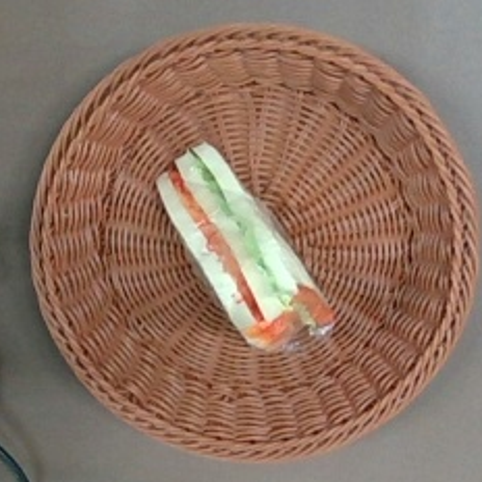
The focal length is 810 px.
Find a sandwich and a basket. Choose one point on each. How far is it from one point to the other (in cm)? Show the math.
Sandwich: pixel (246, 248), depth ≈ 48.4 cm
Basket: pixel (136, 339), depth ≈ 59.2 cm
Offset across the image ≈ 9.5 cm
Depth offset = 59.2 - 48.4 = 10.8 cm
Distance = √(offset across the image² + depth offset²) = √(9.5² + 10.8²) = 14.4 cm
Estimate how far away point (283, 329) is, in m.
0.467
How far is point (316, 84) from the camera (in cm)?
52.6
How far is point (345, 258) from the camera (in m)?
0.563
